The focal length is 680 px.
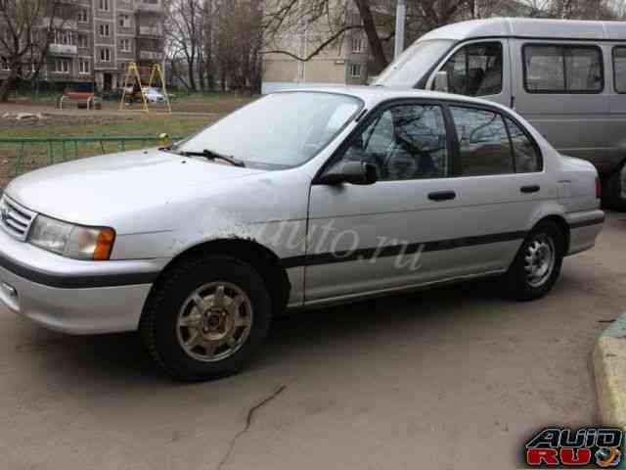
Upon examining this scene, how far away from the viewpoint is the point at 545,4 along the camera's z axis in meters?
27.2

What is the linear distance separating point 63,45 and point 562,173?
242 feet

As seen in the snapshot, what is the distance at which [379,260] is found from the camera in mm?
4285

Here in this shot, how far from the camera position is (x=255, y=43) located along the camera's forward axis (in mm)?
25422

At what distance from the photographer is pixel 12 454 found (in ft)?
9.85

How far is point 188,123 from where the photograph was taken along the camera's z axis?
75.5 ft

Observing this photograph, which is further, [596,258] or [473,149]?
[596,258]

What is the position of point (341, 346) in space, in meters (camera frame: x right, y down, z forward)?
(0.19, 0.73, 4.44)

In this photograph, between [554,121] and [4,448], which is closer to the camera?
[4,448]

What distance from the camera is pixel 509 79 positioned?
849cm

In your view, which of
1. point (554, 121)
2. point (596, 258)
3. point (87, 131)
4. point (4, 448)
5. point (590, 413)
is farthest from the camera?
point (87, 131)

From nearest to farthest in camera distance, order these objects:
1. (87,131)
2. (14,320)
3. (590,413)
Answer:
(590,413), (14,320), (87,131)

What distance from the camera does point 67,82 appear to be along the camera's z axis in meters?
64.4

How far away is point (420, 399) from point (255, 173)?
1.55 metres

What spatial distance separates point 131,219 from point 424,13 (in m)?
20.9

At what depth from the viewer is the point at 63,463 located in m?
2.96

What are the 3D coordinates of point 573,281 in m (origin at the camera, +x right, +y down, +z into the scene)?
(2.39, 0.43, 6.21)

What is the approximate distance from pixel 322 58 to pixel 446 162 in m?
62.6

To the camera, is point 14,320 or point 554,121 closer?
point 14,320

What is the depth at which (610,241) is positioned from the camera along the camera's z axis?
314 inches

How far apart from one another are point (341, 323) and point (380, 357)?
660 mm

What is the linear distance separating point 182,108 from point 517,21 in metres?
32.7

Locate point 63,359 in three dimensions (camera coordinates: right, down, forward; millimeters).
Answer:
(-1469, 733, 3982)
